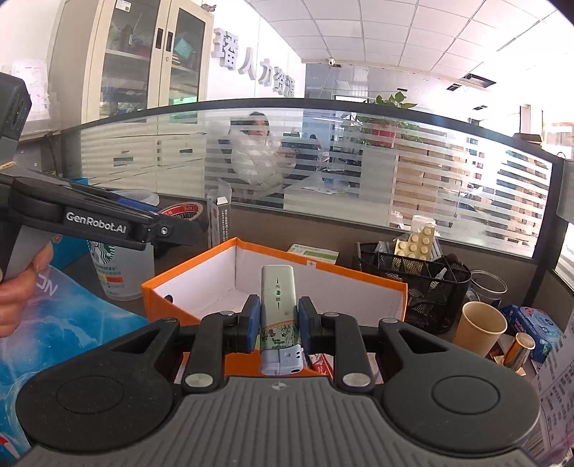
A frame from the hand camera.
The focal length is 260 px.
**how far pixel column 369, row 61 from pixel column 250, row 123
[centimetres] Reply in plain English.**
In the real scene, pixel column 369, row 61 and pixel column 250, row 123 are separated by 461.6 cm, point to point.

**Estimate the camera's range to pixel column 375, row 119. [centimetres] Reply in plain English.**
Pixel column 375, row 119 has a depth from the camera of 40.9 cm.

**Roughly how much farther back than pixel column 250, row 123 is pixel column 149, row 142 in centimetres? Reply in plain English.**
The depth offset of pixel column 149, row 142 relative to pixel column 250, row 123 is 10.0 cm.

